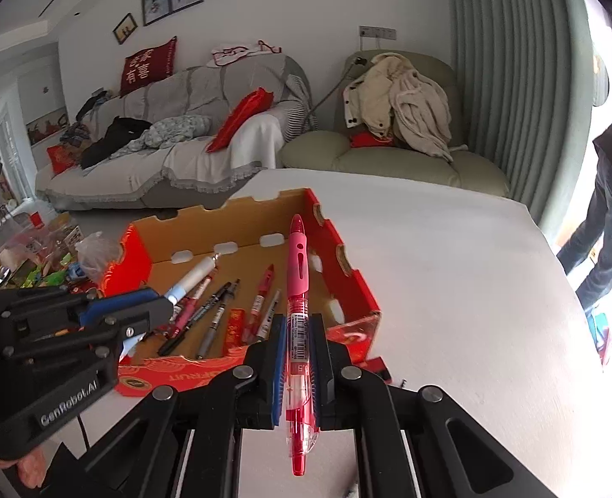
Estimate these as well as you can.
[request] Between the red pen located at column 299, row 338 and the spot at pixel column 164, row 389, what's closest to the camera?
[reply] spot at pixel column 164, row 389
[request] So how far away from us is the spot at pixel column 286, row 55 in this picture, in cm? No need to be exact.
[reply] 143
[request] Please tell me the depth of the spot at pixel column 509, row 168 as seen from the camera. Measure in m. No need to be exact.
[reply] 0.80
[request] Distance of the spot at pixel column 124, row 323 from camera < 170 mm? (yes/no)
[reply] yes
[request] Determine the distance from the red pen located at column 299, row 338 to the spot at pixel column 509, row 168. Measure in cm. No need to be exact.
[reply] 116
